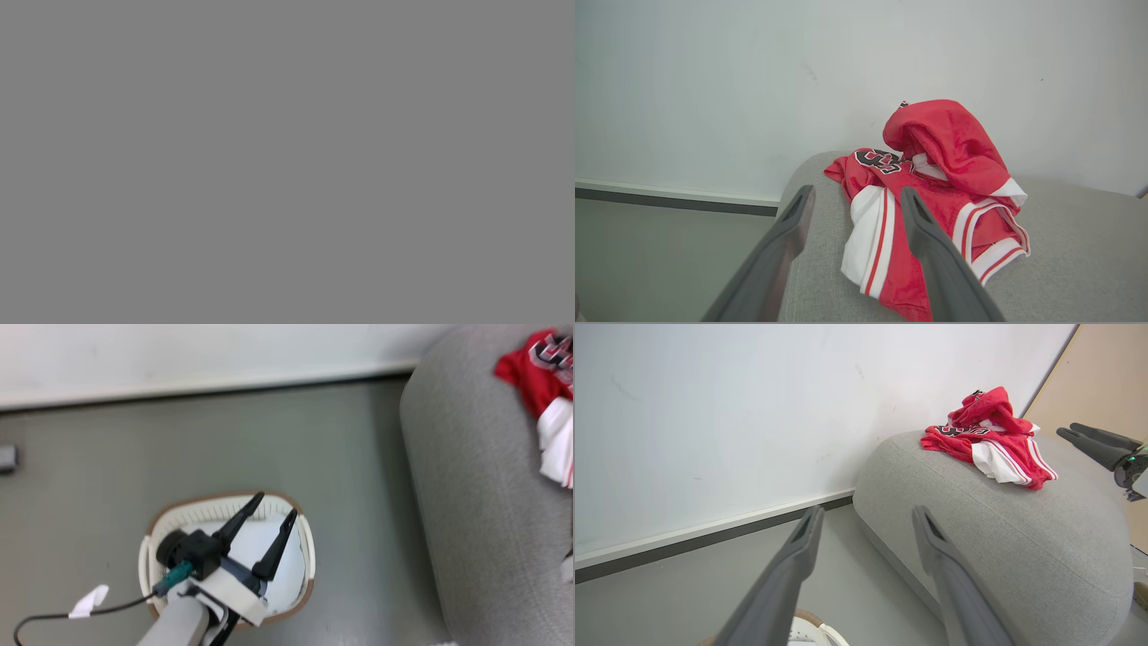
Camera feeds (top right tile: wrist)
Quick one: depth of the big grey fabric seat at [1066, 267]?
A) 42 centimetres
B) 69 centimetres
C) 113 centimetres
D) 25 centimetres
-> D
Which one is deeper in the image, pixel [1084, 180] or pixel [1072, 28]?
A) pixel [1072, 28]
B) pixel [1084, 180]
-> B
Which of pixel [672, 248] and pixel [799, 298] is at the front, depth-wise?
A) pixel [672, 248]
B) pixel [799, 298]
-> B
